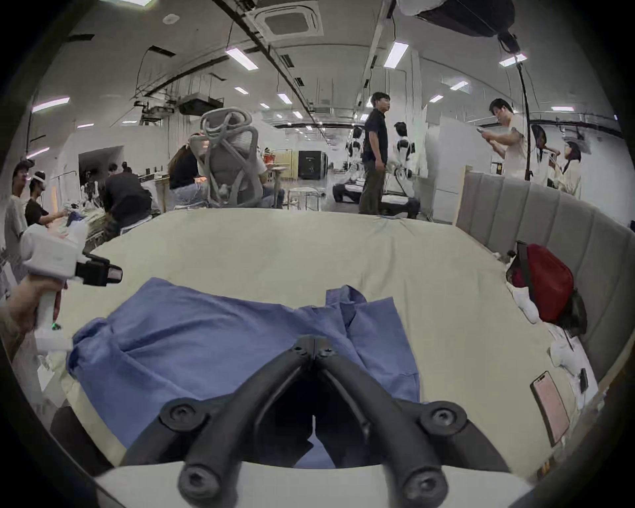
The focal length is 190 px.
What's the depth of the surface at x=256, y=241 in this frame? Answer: 62.2 cm
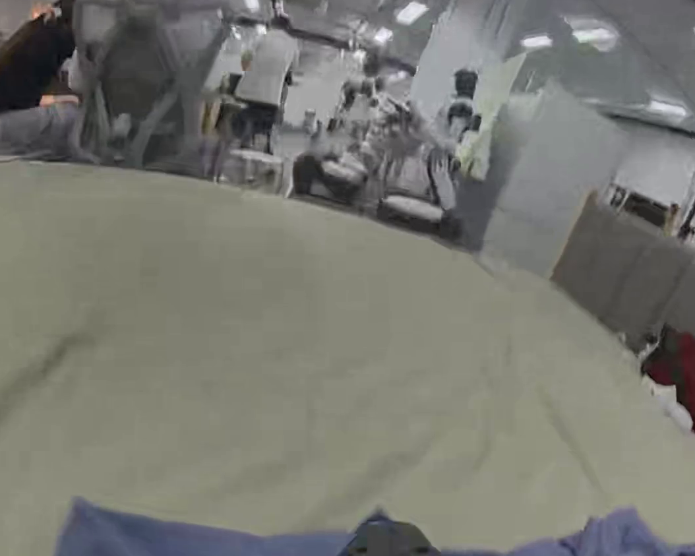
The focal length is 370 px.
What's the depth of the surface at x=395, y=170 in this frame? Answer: 387.3 cm
